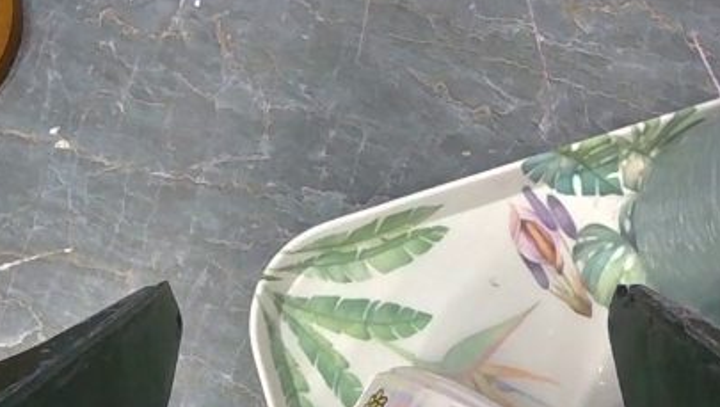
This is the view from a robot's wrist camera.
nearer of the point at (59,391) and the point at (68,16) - the point at (59,391)
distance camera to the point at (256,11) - 37.1cm
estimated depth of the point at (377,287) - 33.8cm
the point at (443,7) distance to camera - 37.1cm
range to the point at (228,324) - 34.0cm
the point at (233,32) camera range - 36.9cm
